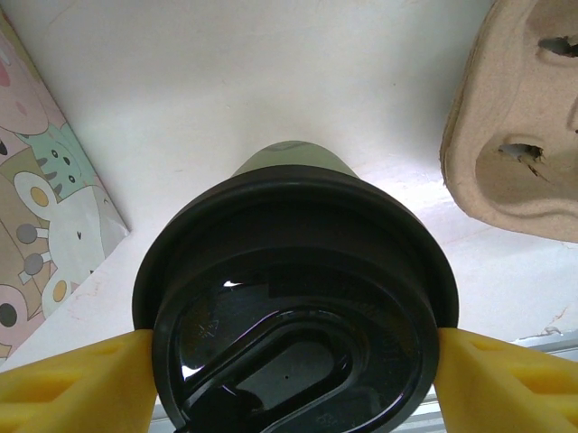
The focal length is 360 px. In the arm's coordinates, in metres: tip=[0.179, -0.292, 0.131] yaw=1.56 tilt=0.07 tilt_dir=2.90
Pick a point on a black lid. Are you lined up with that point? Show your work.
Black lid: pixel (293, 293)
Spot straight below the gripper: (295, 348)
Offset right in the image ≈ 0.000 m
Offset up in the image ≈ 0.025 m
Image right, in the arm's axes = (cos(yaw), sin(yaw)) = (cos(1.56), sin(1.56)) = (0.011, 1.000)
Image up, in the arm's axes = (-sin(yaw), cos(yaw)) = (-1.000, 0.011)
Move = offset right * image right + offset up * image up = 0.000 * (0.011, 1.000) + 0.025 * (-1.000, 0.011) = (-0.025, 0.000) m
Goal = tip + move = (0.179, -0.292) + (-0.025, 0.000) = (0.154, -0.292) m
Distance to move = sqrt((-0.025)^2 + 0.000^2) = 0.025 m
Lined up (within 0.02 m)? 0.025 >= 0.02, so no
